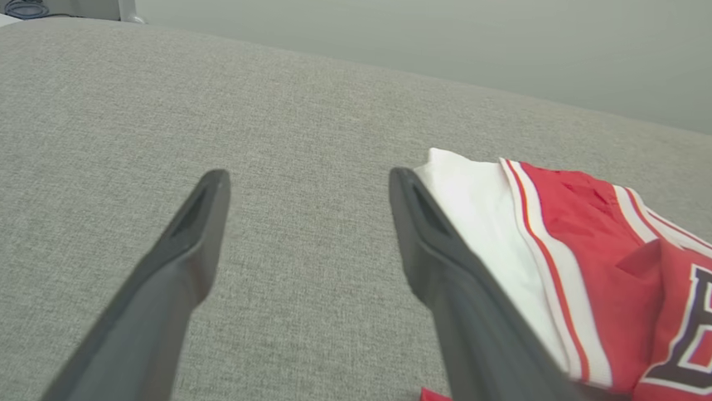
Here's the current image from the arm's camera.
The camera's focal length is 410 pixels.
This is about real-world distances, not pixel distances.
how far the spot at column 591, row 136 from the spot at column 580, row 291
No need to be exact. Don't use digits.
Nine inches

Is the spot at column 655, row 0 or is the spot at column 2, row 110 the farther one from the camera?
The spot at column 655, row 0

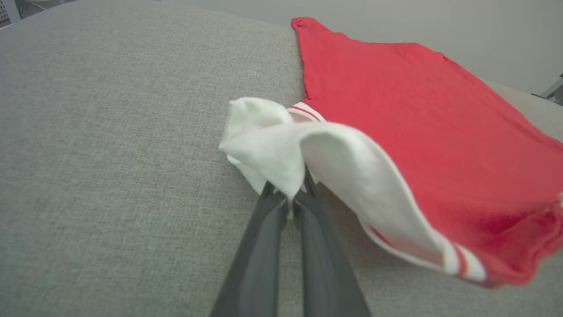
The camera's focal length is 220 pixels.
how far the spot at column 245, row 110 from the spot at column 485, row 155
No need to be exact. Don't use digits.
Ten inches

Is the spot at column 67, row 163 or is the spot at column 496, row 22 the farther one from the camera?
The spot at column 496, row 22

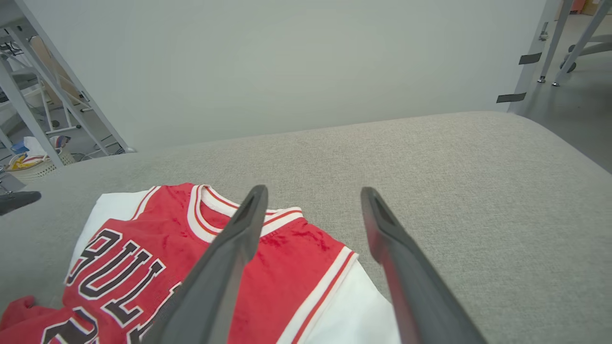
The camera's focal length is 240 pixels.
how far the spot at column 450, row 102 from the spot at column 431, row 159
No need to be exact. Don't use digits.
Fifteen inches

Is the spot at column 268, row 283 or is the spot at column 382, row 116 the farther one from the camera?
The spot at column 382, row 116

